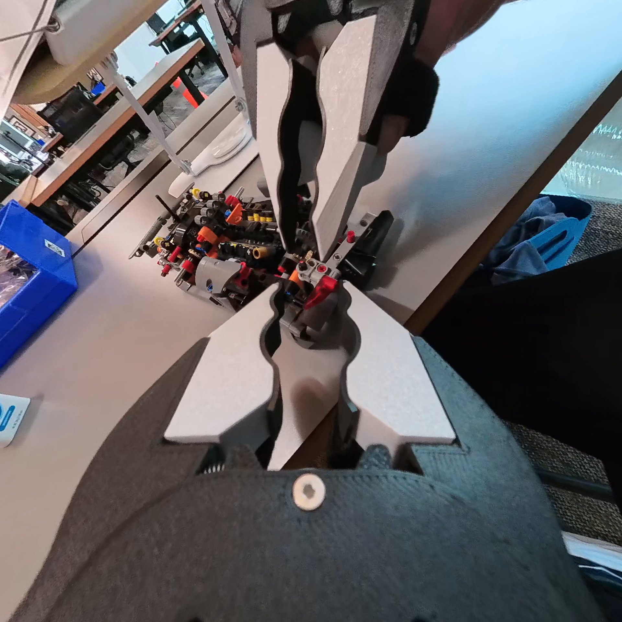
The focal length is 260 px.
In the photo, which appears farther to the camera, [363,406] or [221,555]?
[363,406]

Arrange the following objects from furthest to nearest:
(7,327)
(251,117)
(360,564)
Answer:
1. (7,327)
2. (251,117)
3. (360,564)

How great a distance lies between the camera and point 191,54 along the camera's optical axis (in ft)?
4.52

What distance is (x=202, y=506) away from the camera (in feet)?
0.15

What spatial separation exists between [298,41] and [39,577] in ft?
0.67

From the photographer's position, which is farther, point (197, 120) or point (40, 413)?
point (197, 120)

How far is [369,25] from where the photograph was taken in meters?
0.10

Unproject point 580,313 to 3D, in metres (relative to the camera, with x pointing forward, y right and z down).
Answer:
(0.245, 0.253, 0.003)

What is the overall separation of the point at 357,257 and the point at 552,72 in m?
0.21

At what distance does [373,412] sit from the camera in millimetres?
68

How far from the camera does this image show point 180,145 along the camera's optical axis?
541mm

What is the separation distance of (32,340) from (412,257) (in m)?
0.54

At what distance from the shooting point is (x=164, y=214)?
0.31m

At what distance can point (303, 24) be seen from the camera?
0.408ft

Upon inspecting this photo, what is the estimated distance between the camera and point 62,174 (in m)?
1.32

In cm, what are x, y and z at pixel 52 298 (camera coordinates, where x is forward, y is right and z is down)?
(38.8, -38.4, -1.9)

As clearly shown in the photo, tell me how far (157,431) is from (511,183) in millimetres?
220
